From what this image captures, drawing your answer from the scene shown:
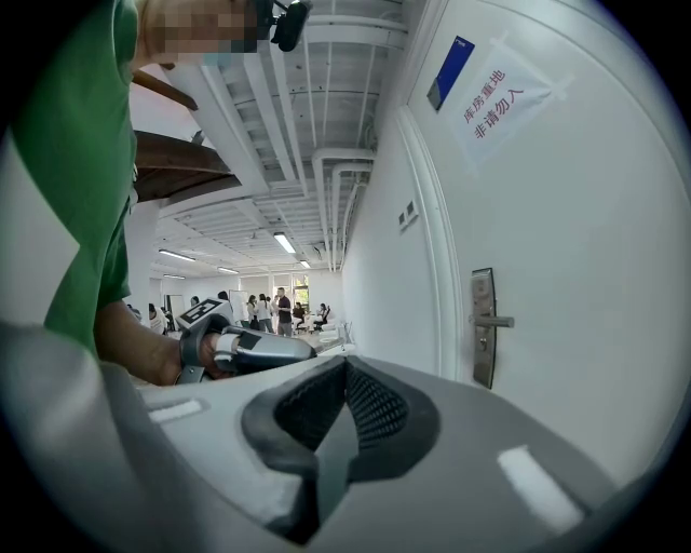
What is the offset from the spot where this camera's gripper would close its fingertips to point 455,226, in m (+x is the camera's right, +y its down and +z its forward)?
(0.325, -0.202, 0.317)

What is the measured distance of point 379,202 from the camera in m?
1.105

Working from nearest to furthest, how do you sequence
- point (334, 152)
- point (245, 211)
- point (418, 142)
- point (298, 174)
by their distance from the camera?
point (418, 142)
point (334, 152)
point (298, 174)
point (245, 211)

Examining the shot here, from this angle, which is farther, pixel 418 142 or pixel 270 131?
pixel 270 131

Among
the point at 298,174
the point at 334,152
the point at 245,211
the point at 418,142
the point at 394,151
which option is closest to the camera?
the point at 418,142

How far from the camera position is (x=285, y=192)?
5.364ft

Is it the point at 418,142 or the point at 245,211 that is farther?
the point at 245,211

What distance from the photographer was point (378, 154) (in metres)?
0.996

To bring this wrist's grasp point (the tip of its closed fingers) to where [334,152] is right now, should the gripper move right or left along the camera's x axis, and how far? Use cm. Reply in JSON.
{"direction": "left", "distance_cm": 9.1}

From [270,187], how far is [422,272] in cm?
171.7

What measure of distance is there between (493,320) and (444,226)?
314 mm

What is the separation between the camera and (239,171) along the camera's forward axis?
45.64 inches

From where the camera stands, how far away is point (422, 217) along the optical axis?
56.8cm

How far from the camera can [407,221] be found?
71.9cm

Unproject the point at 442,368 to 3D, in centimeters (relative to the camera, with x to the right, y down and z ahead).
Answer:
(32.6, 32.0, 47.6)

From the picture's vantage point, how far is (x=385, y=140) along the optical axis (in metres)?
0.826

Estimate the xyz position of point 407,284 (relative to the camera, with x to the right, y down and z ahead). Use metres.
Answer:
(0.298, 0.041, 0.788)

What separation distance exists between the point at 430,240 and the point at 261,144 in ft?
5.205

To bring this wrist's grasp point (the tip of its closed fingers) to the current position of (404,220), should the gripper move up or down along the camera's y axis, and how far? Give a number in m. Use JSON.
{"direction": "up", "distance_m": 0.324}

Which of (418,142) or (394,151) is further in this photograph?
(394,151)

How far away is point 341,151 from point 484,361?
1370 mm

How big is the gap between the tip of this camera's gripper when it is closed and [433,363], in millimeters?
638

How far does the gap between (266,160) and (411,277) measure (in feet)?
5.568

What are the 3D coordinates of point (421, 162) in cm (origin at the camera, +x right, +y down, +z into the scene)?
(27.8, -43.0, 51.2)

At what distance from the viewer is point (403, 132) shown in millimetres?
571

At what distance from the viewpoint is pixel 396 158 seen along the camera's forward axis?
2.397 feet

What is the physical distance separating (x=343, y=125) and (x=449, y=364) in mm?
1613
